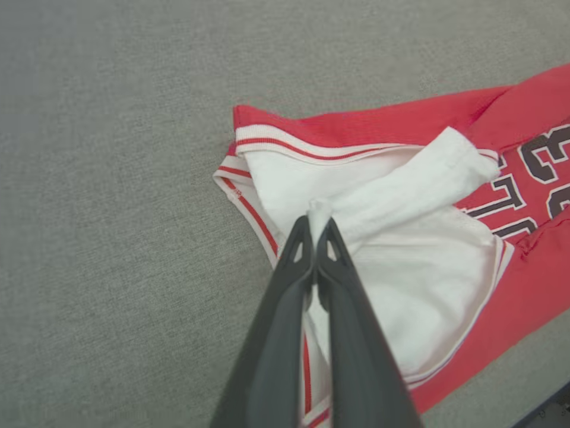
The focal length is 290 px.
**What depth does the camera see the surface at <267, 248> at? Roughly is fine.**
7 in

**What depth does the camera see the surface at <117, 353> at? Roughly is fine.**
6 in

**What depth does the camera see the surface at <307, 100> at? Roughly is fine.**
8 in

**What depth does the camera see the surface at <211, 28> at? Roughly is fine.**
9 in

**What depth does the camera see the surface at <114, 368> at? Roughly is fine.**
6 in

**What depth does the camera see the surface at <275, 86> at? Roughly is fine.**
8 in

